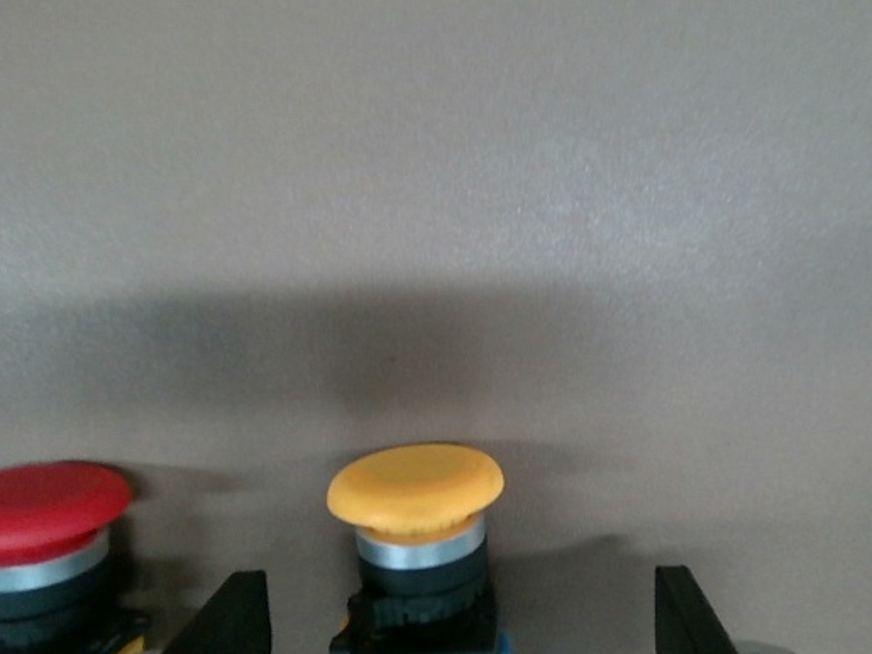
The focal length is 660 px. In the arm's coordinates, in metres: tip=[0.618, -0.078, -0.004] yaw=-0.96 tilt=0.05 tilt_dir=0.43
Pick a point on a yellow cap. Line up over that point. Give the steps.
Yellow cap: at (405, 492)
Where the gripper would land: (461, 580)
Gap right in the image ≈ -0.010 m
Gap up in the image ≈ 0.029 m
Image right, in the arm's axes = (cos(yaw), sin(yaw)) = (cos(-0.96), sin(-0.96)) = (0.574, -0.819)
Image up, in the arm's axes = (-sin(yaw), cos(yaw)) = (0.819, 0.574)
Move = gap right * image right + gap up * image up = -0.010 * (0.574, -0.819) + 0.029 * (0.819, 0.574) = (0.018, 0.025) m
Goal = tip + move = (0.618, -0.078) + (0.018, 0.025) = (0.636, -0.053) m
Length of the move = sqrt(0.018^2 + 0.025^2) = 0.031 m
Already lined up (within 0.02 m)? 0.031 >= 0.02, so no
